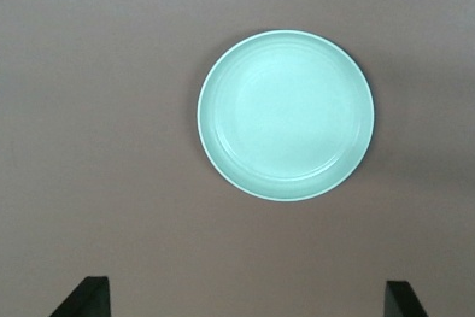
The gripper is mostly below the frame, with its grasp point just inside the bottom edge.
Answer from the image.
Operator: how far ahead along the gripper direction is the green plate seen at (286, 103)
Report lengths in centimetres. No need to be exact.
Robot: 39
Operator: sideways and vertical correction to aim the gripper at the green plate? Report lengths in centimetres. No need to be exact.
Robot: right 2, then up 6
